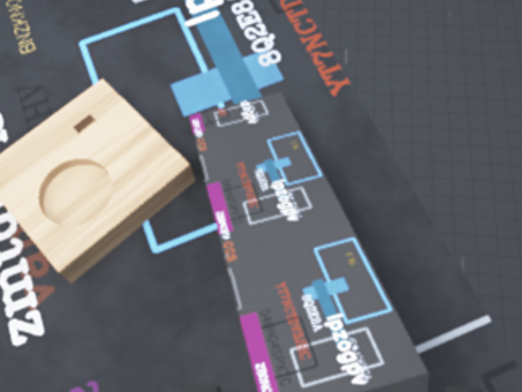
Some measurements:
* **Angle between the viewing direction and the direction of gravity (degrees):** 25
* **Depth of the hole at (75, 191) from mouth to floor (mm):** 9
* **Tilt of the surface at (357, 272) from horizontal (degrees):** 26
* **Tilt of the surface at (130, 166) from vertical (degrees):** 90
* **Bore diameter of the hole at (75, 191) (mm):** 45
